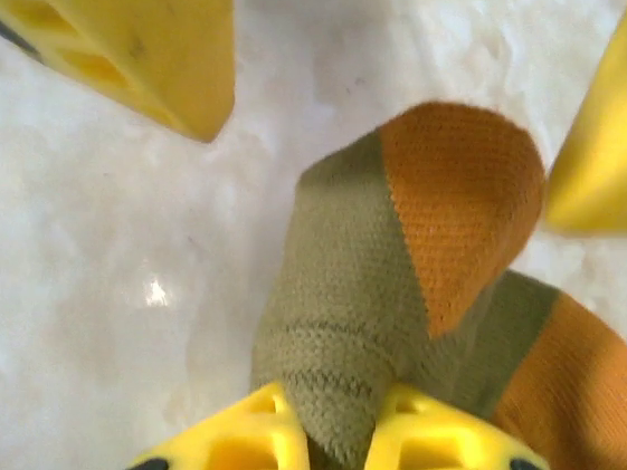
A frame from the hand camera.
### How far into the scene is the spot at (243, 383), counting from the camera (m)? No need to be exact. Return JSON.
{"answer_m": 0.11}

### How far into the scene is the spot at (597, 228), counting from the camera (m)? No need to be exact. Return JSON.
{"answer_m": 0.07}

### How far into the scene is the spot at (174, 296), counting from the camera (m)? No need to be exact. Return JSON.
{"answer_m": 0.11}

### How far into the scene is the spot at (5, 367), counting from the camera (m)? No need to be exact. Return JSON.
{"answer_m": 0.10}

### How far into the scene is the spot at (196, 97), counting from the camera (m)? No need to be exact. Return JSON.
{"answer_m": 0.09}

